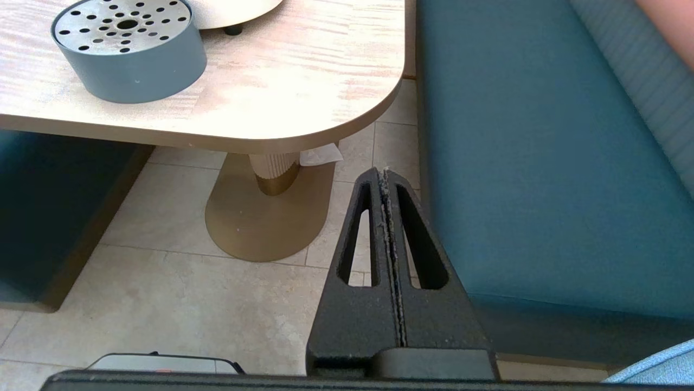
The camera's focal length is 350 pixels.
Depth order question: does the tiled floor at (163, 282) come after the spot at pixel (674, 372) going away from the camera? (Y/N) Y
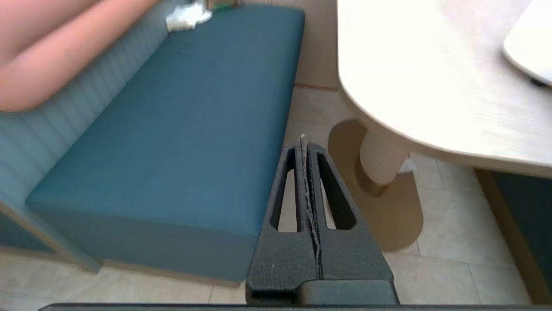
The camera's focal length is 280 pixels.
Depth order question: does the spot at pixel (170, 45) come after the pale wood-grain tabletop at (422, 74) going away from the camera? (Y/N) Y
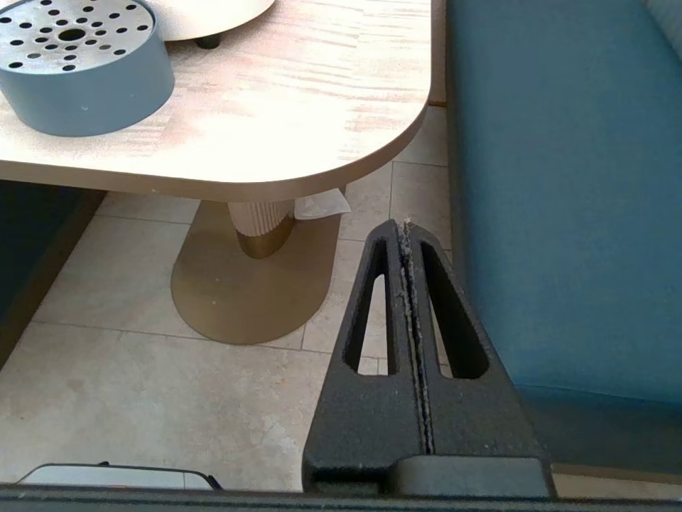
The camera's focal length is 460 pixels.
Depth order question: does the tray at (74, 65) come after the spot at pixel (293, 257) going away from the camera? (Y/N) N
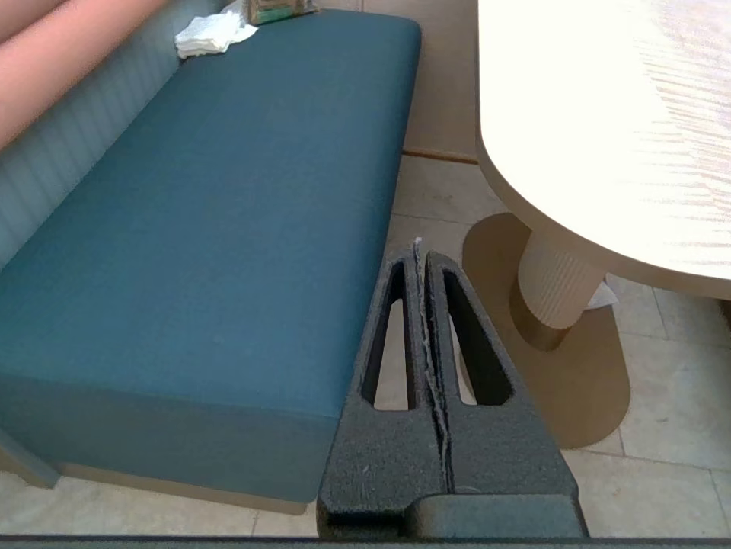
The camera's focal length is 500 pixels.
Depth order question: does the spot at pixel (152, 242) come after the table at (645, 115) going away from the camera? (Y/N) Y
